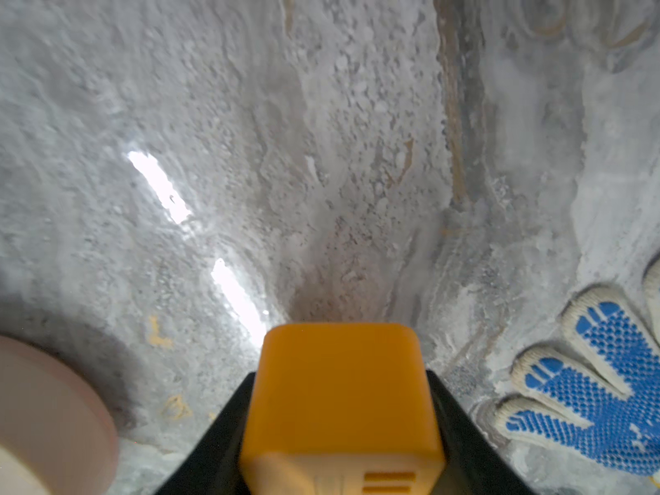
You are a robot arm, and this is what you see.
In terms of distance from the camera, by what margin does pixel 610,230 exceed pixel 34,31? Round it. Spell it out. Four centimetres
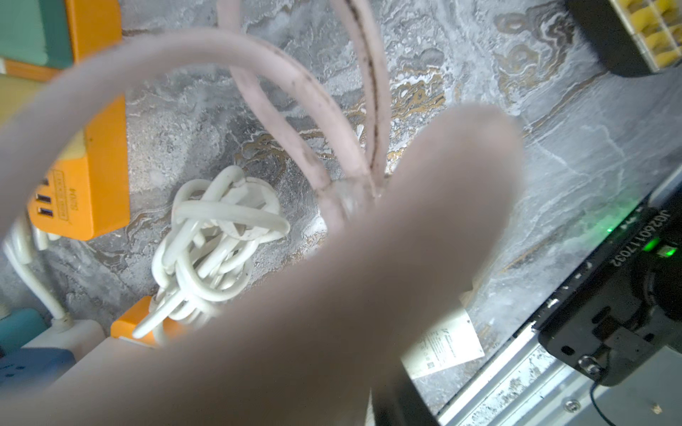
In terms of distance from the camera, by what margin does pixel 543,332 exceed pixel 410,116? Round it. Spell it out. Three centimetres
